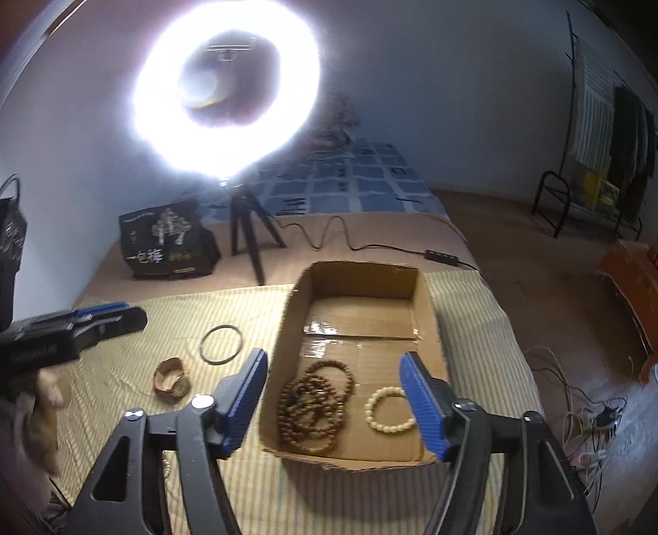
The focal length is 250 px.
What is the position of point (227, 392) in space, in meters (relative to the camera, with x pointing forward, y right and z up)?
(0.082, -0.038, -0.040)

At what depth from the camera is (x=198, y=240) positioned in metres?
0.425

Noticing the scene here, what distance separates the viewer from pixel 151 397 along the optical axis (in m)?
0.267

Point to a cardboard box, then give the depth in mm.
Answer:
(362, 284), 377 mm

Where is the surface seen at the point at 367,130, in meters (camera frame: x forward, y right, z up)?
(1.380, 0.228, 0.980)

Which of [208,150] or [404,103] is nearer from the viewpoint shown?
[208,150]

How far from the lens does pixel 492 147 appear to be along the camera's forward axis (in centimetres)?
131.9

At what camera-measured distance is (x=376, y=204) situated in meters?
0.681

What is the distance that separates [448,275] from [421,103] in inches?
55.75

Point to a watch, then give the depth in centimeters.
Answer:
[172, 376], 29.6 centimeters

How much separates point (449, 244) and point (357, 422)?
42.7cm

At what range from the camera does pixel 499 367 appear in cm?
28.5

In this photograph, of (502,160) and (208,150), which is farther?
(502,160)

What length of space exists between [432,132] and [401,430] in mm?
1699

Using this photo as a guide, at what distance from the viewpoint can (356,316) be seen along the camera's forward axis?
361mm

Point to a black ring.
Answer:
[221,338]

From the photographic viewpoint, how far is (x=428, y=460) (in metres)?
0.169

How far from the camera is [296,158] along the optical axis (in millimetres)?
1076

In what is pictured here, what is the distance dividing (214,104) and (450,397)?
0.425 metres

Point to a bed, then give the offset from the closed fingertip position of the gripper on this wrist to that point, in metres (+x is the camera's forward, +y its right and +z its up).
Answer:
(473, 304), offset (0.238, 0.231, 0.005)

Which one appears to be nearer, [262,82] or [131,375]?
[262,82]

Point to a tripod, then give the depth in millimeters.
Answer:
(249, 230), 413 millimeters

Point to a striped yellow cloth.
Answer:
(154, 337)
